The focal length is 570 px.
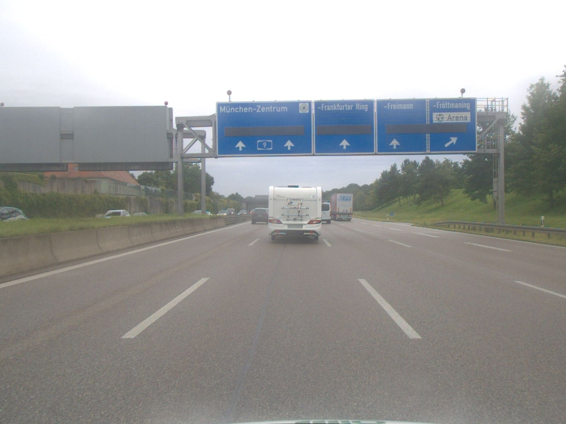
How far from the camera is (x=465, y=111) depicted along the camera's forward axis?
40.1 m

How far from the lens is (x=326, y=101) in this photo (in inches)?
1609

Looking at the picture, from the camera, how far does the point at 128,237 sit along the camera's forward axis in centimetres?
2236

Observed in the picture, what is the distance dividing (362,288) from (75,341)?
6.07 m

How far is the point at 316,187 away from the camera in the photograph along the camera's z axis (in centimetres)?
2511

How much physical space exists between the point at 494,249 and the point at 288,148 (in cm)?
2092

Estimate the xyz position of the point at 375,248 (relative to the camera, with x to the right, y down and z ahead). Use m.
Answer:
(3.77, 1.42, 23.22)

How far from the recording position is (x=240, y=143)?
41.3 m

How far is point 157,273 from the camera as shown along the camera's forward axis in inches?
546

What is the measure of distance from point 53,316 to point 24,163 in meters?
50.3

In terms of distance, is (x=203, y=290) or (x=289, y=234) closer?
(x=203, y=290)

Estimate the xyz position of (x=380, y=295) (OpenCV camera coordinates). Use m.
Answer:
(1.75, 1.44, 10.21)

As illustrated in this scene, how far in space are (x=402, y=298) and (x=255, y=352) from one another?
4282 millimetres

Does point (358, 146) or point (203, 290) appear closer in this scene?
point (203, 290)

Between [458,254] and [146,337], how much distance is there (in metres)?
15.1

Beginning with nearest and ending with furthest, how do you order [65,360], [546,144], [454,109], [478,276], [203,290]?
[65,360], [203,290], [478,276], [454,109], [546,144]

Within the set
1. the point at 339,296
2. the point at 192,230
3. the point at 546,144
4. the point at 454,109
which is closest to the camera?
the point at 339,296

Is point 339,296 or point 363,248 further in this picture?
point 363,248

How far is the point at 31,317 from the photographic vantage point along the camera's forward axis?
26.5 ft

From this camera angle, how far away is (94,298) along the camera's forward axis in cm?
1007

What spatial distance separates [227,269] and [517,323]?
8.43 metres

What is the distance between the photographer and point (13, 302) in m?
9.47

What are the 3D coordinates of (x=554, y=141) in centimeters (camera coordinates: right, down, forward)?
(2453, -604, 5040)
